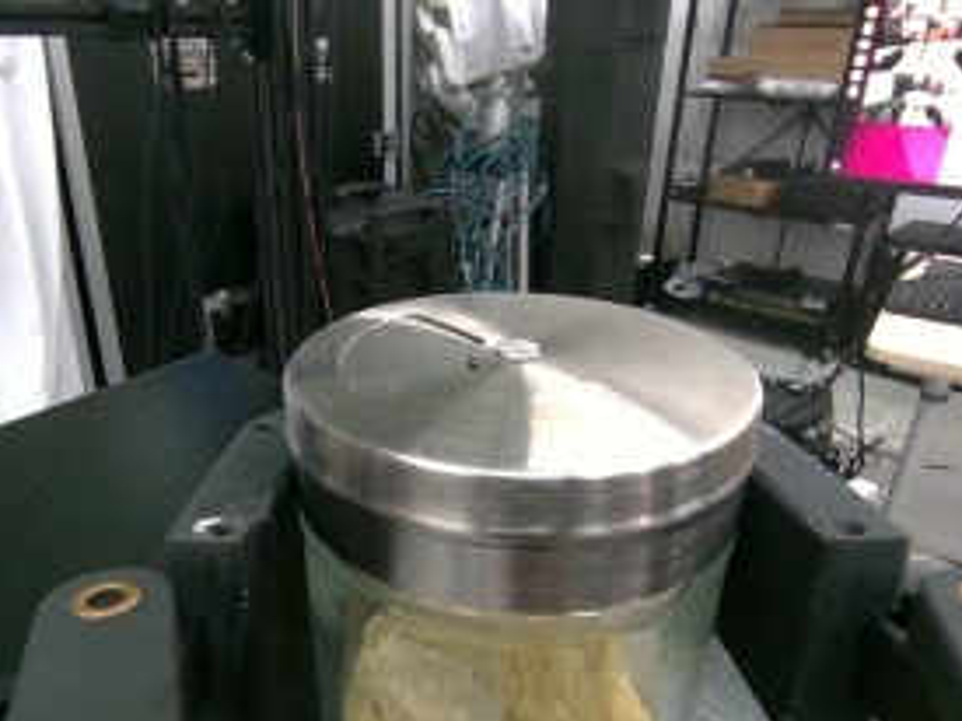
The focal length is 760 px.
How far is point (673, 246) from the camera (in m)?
3.197
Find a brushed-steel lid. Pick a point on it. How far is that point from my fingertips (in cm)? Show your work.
Where the fingertips would meet: pixel (490, 462), depth: about 11.2 cm
Brushed-steel lid: pixel (519, 428), depth: about 7.0 cm
Forward = object depth - fingertip depth = 7.0 - 11.2 = -4.2 cm
Right of the fingertips: about -0.1 cm
Down from the fingertips: about -0.6 cm
Distance = sqrt(forward^2 + right^2 + down^2) = sqrt((-4.2)^2 + (-0.1)^2 + (-0.6)^2) = 4.2 cm
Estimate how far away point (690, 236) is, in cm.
311.9
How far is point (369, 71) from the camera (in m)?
2.247
